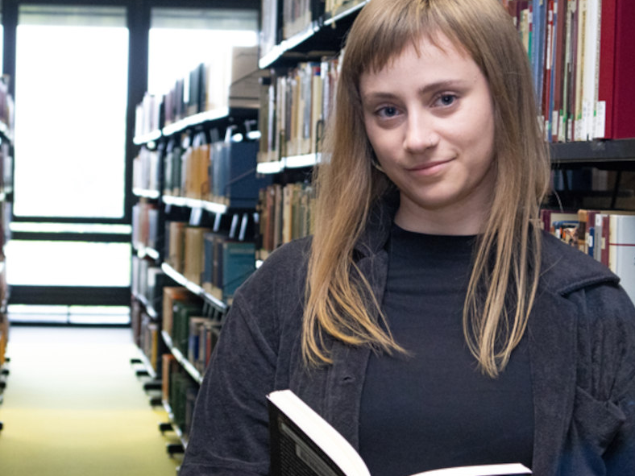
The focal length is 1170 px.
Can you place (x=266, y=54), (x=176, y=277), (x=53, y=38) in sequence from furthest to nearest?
(x=53, y=38) → (x=176, y=277) → (x=266, y=54)

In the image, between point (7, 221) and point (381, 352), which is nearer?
point (381, 352)

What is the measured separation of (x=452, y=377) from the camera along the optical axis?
130cm

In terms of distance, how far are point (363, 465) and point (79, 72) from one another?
10.6 meters

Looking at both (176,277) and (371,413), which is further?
(176,277)

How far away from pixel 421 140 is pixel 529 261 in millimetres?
212

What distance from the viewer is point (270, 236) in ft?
14.9

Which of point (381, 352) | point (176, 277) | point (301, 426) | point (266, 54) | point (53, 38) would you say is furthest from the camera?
point (53, 38)

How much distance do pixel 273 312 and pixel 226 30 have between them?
10.2m

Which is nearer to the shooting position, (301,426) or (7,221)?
(301,426)

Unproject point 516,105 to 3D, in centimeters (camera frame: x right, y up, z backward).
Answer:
(23, 15, -136)

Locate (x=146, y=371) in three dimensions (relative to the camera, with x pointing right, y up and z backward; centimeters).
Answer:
(-127, -99, -864)

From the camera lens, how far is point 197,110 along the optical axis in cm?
674

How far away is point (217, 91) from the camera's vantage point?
6103mm

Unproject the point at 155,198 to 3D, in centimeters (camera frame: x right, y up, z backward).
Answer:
(-124, 30, -896)

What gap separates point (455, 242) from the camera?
1389mm

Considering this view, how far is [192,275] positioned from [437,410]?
524 cm

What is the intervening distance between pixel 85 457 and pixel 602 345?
517 cm

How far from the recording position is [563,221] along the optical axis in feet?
6.30

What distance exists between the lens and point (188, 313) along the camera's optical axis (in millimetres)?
6459

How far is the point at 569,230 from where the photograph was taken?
6.17 ft

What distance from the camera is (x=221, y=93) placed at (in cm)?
600

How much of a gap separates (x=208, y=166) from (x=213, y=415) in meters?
4.82
